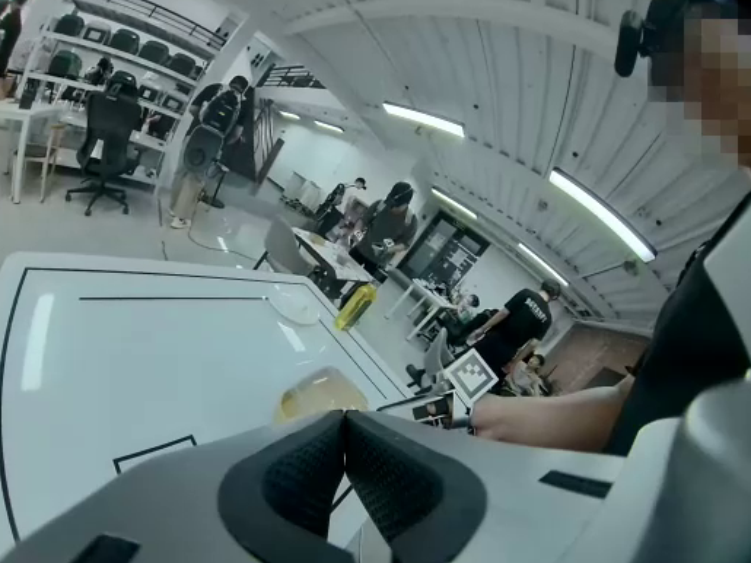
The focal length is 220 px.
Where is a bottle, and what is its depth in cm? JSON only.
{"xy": [362, 298], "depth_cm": 59.9}
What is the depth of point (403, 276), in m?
5.253
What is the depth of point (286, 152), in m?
4.873
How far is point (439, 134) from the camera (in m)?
2.853
